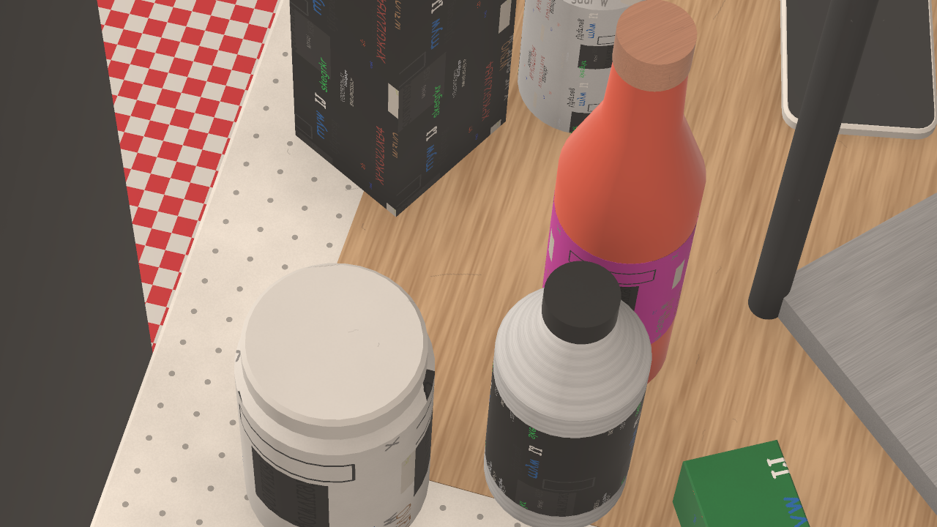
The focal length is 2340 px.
### Distance of the bottle at (635, 172) from the lens? In cm, please. Answer in a sentence.
The z-distance from the camera to the bottle at (635, 172) is 91.1 centimeters.

### I'd like the distance from the camera to the jar at (335, 400). In cm, please. Answer in a sentence.
Looking through the camera, the jar at (335, 400) is about 90.2 centimeters away.

### Pixel (540, 183) is how far from the camera? In cm, please. Tell me briefly.
The camera sees pixel (540, 183) at a depth of 110.6 centimeters.

### For this image, is the camera closer to pixel (211, 143) or not, when compared with pixel (878, 241)?
No

### quick q: pixel (370, 526) under 50 centimeters from the cam?
No

### What is the distance between the camera and pixel (799, 295)? In cm, please. Tell me briefly.
The picture puts pixel (799, 295) at a depth of 105.9 centimeters.

